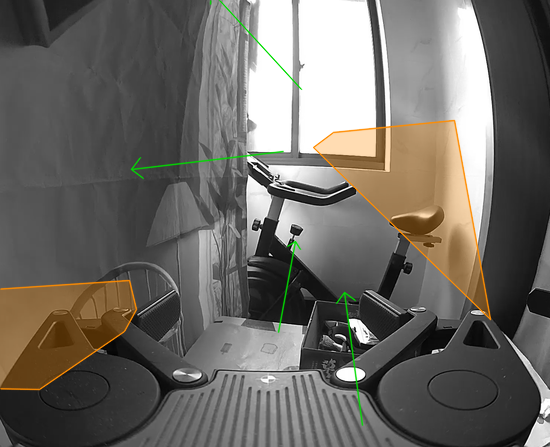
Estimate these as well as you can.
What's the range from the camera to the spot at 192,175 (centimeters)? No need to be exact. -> 64
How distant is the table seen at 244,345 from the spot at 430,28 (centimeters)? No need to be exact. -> 178
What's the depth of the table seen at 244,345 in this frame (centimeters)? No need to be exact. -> 71
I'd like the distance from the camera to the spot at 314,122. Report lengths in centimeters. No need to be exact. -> 151
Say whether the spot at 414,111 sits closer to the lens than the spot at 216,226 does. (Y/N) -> N
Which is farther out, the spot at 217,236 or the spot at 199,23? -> spot at 217,236
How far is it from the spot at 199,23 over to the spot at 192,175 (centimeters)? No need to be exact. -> 41
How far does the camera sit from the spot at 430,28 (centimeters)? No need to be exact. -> 110
